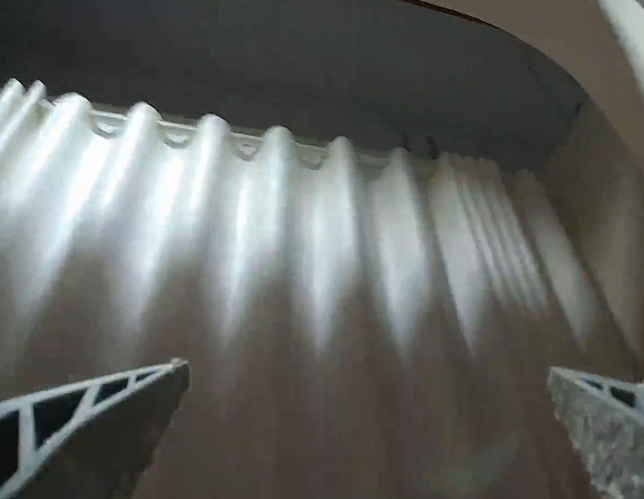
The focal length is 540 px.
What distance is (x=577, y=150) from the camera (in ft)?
6.90

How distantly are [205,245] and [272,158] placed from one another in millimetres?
442

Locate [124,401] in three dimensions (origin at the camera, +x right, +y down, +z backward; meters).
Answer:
(-0.033, 0.025, -0.090)

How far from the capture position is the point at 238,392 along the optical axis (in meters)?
1.20

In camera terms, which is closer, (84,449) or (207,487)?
(84,449)

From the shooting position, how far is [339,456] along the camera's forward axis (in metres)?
1.12

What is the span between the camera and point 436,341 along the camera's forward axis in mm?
1383

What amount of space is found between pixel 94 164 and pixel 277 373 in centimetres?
88.9

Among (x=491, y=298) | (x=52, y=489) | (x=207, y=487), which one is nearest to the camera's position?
(x=52, y=489)

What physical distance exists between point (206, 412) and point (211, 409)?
1.1 centimetres

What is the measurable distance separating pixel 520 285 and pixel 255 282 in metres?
0.78

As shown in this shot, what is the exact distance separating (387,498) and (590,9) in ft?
3.58

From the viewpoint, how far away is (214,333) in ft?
4.27

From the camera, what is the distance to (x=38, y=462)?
0.236 feet

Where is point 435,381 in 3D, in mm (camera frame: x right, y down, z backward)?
(273, 324, -1294)

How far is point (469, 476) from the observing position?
1132 mm

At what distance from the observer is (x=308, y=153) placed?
189.7cm

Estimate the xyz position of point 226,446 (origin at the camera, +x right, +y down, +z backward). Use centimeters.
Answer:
(-19.7, 40.3, -110.6)

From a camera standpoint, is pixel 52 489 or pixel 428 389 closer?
pixel 52 489

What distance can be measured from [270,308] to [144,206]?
49.6 cm

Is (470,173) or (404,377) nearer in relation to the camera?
(404,377)

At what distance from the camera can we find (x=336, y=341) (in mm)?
1338

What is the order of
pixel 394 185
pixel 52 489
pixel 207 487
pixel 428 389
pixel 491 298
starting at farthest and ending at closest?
pixel 394 185, pixel 491 298, pixel 428 389, pixel 207 487, pixel 52 489
